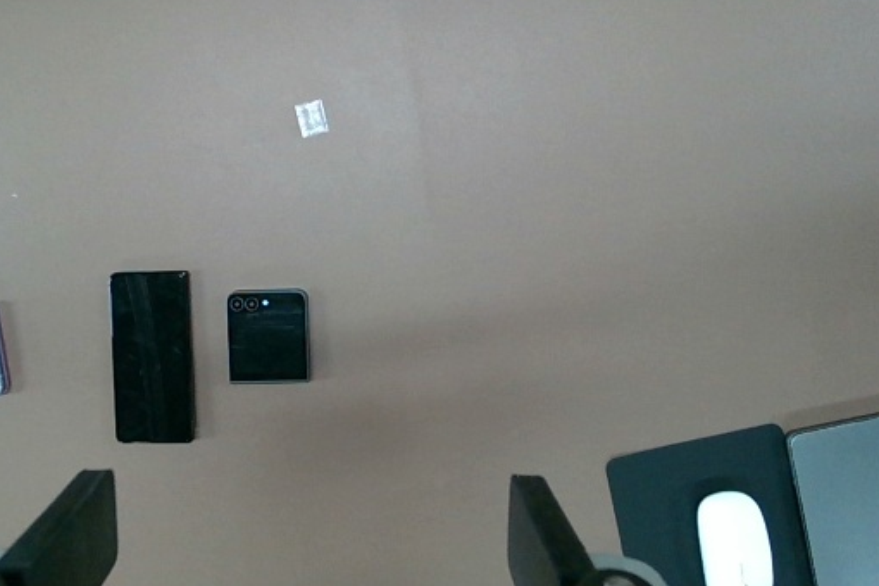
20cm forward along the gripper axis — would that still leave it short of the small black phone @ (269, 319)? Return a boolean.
True
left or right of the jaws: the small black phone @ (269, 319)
Left.
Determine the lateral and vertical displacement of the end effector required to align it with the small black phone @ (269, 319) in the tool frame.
Left by 6.9cm; down by 5.1cm.
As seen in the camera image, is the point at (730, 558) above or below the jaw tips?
Below.
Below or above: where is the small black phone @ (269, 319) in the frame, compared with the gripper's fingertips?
Above.
